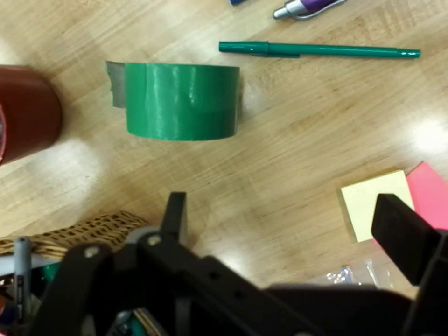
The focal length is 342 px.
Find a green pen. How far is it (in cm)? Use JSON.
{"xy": [320, 49], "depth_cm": 26.6}
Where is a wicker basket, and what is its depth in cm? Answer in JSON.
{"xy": [92, 231], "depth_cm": 26.7}
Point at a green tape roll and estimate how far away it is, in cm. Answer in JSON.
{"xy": [182, 102], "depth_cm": 21.3}
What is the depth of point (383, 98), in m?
0.28
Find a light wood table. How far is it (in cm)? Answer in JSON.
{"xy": [284, 163], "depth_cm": 30.3}
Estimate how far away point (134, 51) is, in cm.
29.2
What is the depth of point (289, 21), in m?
0.27
